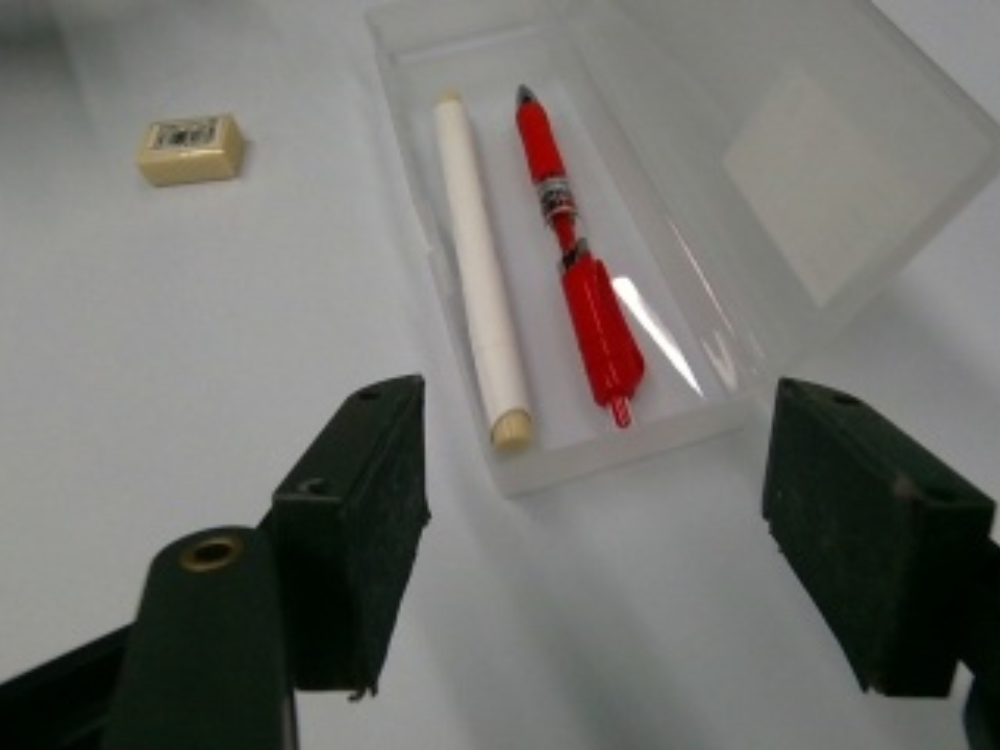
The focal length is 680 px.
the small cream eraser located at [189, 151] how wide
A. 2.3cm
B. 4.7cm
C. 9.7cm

A. 2.3cm

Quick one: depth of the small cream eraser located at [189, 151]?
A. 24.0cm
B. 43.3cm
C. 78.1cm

A. 24.0cm

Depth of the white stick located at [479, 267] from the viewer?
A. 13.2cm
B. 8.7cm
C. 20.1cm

C. 20.1cm

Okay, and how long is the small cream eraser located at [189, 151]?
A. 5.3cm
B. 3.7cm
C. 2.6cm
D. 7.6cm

B. 3.7cm

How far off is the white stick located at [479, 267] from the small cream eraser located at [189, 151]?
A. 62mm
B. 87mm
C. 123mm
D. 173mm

C. 123mm

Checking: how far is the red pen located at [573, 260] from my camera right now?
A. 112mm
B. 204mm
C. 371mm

B. 204mm

